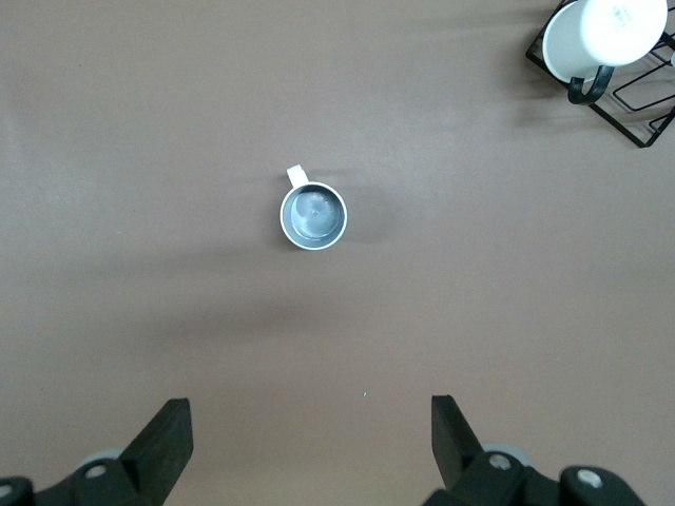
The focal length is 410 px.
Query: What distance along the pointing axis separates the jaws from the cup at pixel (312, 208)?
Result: 16.7 inches
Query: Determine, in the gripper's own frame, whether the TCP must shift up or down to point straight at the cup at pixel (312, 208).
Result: Up
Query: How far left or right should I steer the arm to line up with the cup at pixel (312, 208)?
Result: Left: 0.9 inches
